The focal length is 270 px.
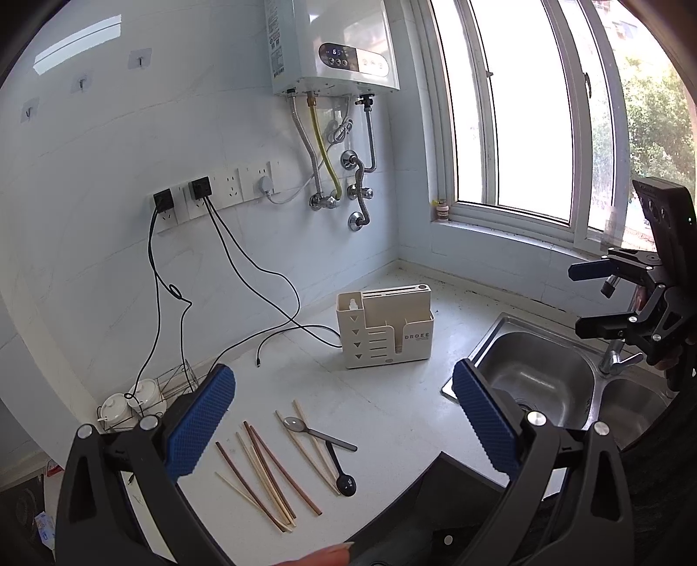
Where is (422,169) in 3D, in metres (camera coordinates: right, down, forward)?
(0.269, -0.422, 0.830)

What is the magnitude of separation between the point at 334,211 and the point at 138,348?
2.268ft

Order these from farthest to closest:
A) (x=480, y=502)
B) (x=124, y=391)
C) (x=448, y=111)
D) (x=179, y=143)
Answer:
(x=448, y=111), (x=124, y=391), (x=179, y=143), (x=480, y=502)

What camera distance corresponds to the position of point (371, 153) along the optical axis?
754 mm

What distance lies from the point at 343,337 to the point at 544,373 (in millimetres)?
623

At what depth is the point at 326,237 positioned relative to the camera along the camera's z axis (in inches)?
32.22

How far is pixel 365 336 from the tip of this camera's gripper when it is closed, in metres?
0.460

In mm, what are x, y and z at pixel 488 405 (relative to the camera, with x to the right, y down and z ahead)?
(51, 41, 80)

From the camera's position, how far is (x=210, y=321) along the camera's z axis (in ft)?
2.118

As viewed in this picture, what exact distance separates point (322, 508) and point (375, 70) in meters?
0.971

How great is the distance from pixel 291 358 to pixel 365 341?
0.737 ft

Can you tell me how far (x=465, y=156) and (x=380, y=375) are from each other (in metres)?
0.770

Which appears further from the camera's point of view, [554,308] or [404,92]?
[404,92]

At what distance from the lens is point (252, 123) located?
54.6 centimetres

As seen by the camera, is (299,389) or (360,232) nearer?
(299,389)

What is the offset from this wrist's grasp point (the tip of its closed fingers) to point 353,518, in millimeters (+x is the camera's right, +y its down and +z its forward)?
(15, 329, 186)

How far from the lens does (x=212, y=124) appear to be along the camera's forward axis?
481 mm

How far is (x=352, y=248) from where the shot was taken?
2.970 ft

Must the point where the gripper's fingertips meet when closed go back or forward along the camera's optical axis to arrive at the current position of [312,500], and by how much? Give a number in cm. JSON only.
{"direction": "forward", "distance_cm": 22.1}

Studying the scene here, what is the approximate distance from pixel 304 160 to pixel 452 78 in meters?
0.613

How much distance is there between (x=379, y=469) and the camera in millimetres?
395

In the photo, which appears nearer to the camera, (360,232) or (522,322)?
(522,322)

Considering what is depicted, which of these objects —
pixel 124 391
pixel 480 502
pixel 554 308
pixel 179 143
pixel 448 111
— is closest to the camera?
pixel 480 502

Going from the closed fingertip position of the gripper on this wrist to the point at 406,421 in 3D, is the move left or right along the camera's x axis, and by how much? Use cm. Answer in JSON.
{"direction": "right", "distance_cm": 12.2}

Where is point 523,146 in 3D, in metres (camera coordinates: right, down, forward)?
(0.583, -0.474, 0.634)

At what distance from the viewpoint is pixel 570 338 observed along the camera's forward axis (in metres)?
0.562

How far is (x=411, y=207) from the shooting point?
3.093 feet
